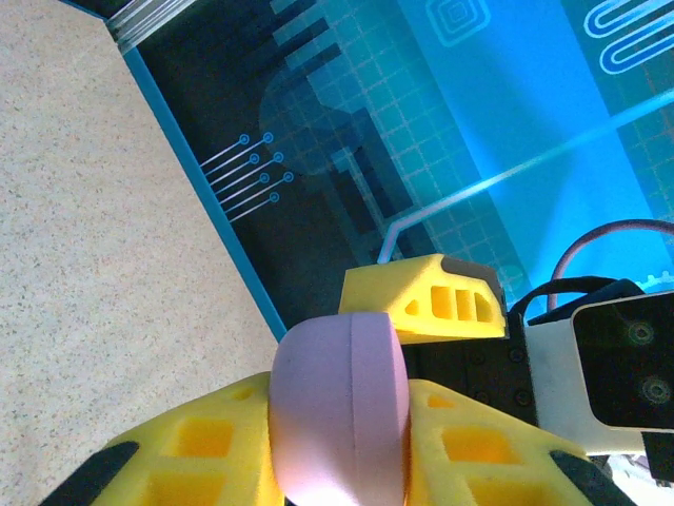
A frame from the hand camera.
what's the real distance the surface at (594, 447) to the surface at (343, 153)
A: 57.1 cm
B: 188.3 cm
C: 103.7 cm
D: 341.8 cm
A
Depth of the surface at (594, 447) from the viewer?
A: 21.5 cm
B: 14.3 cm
B
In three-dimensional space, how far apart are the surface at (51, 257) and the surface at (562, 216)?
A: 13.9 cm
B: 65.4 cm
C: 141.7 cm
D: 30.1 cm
B
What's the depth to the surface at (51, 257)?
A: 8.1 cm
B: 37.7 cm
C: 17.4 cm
B
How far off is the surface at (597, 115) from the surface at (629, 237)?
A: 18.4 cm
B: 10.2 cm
A
